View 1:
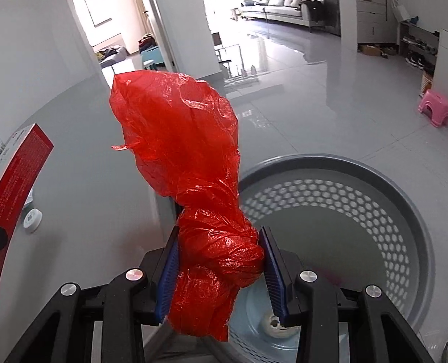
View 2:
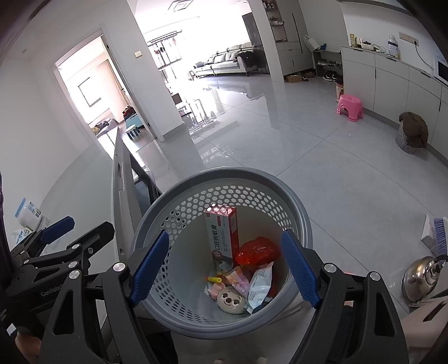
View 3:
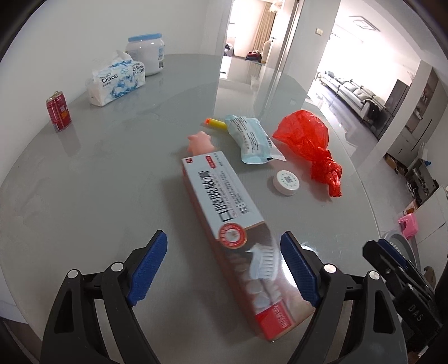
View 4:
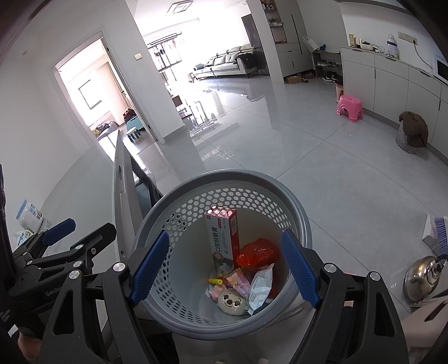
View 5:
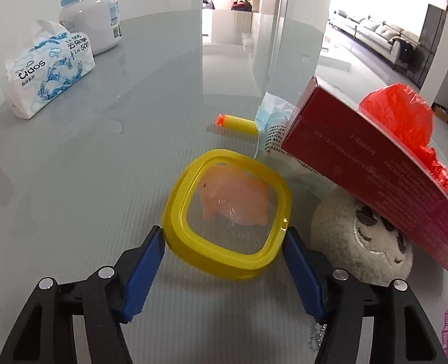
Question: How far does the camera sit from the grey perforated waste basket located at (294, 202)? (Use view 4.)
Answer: Around 214 mm.

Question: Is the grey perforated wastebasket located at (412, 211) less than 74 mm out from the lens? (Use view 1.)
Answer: No.

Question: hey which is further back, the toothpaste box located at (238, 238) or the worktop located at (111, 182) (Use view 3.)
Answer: The worktop.

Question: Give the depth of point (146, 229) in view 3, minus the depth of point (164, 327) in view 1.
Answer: 25 mm.

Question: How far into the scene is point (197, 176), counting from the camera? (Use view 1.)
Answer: Around 115 mm.

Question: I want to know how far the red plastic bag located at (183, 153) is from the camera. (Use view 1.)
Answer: Around 111 mm.

